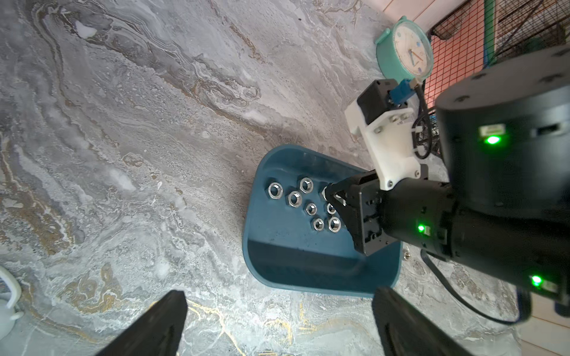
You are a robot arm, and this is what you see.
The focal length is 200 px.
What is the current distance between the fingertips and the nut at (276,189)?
212 millimeters.
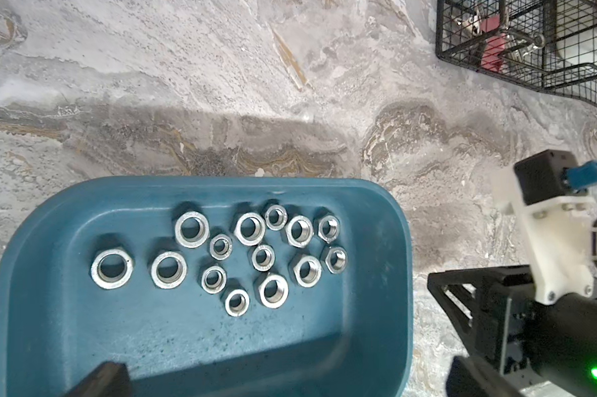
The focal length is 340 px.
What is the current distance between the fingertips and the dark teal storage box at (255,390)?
190 millimeters.
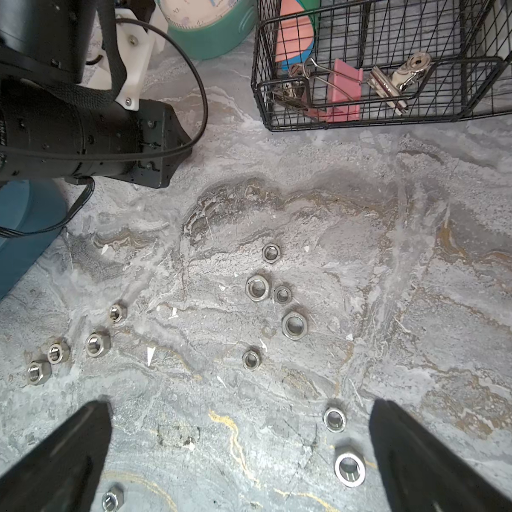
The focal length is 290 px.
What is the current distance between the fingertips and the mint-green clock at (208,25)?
368 millimeters.
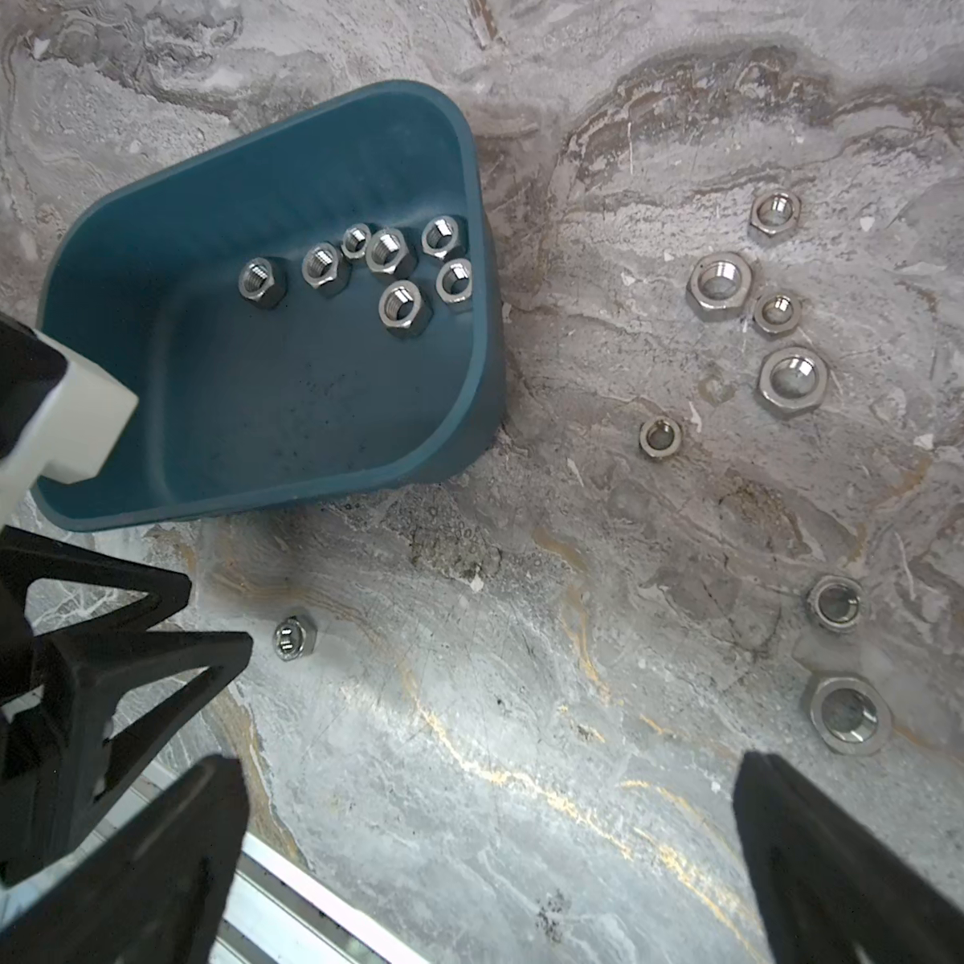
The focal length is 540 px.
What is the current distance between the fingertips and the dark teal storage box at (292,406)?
247 millimeters.
